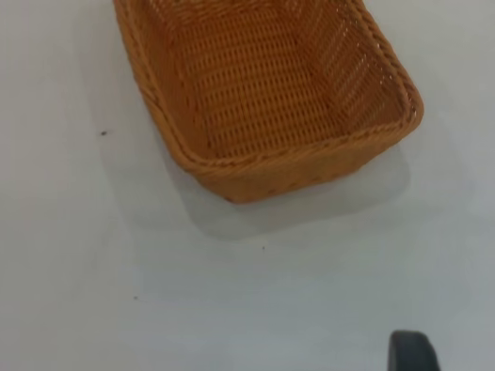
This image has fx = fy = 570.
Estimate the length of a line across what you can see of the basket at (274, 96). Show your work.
True span ≈ 20.9 cm
Opposite edges: (146, 101), (422, 101)
Span in pixels = 422 − 146 = 276 px
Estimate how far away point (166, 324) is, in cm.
43.8
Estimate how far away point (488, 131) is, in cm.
54.6
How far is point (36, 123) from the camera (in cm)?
52.8
